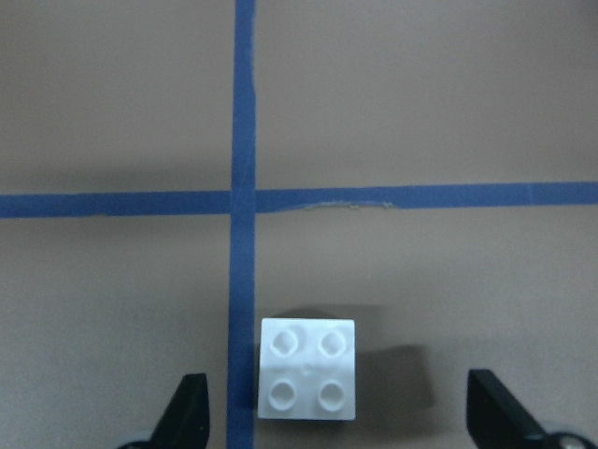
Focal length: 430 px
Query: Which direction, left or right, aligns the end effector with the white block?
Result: left
